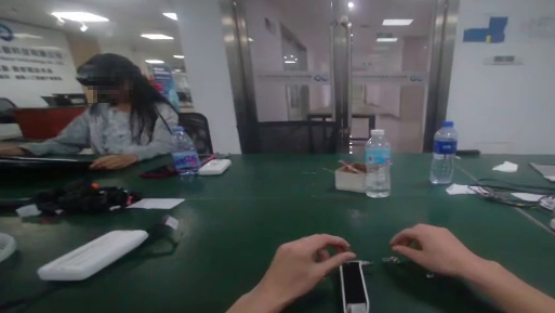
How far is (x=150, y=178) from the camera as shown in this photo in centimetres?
129.8

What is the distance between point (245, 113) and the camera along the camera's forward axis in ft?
11.101

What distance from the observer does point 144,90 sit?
1689 millimetres

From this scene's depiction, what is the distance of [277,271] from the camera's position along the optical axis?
1.261 ft

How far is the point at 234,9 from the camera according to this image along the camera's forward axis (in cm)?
319.0

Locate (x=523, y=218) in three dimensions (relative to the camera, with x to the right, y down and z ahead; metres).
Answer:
(0.505, 0.168, 0.606)

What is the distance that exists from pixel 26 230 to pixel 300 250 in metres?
0.674

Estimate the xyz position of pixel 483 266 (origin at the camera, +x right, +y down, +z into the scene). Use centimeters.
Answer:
(23.6, 16.8, 34.3)

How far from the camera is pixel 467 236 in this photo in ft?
2.267

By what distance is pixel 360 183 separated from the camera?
84.1cm

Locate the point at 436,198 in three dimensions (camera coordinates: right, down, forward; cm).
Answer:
(43.4, 14.9, 86.4)

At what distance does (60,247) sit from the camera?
723 millimetres

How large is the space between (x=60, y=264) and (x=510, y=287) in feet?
1.933

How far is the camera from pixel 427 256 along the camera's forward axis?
397 mm
